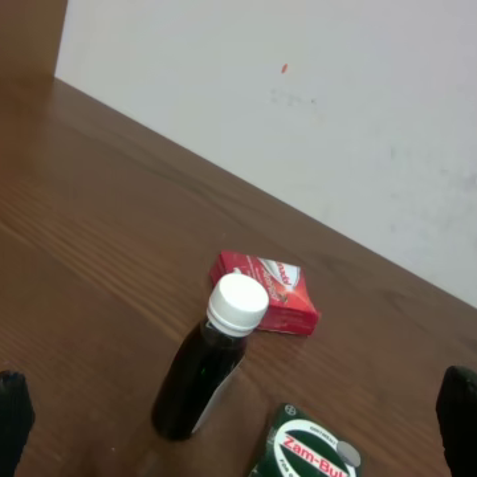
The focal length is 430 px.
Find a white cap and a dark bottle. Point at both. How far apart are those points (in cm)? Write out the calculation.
White cap: at (237, 306), depth ≈ 21.7 cm
Dark bottle: at (211, 353), depth ≈ 22.9 cm
Gap across the image ≈ 3.0 cm
Depth gap = 22.9 − 21.7 = 1.2 cm
Distance = √(gap across the image² + depth gap²) = √(3.0² + 1.2²) = 3.2 cm
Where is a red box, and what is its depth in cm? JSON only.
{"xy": [293, 316], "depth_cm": 37.6}
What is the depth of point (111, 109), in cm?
70.1
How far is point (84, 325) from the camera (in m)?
0.316
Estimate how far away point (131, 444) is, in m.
0.255
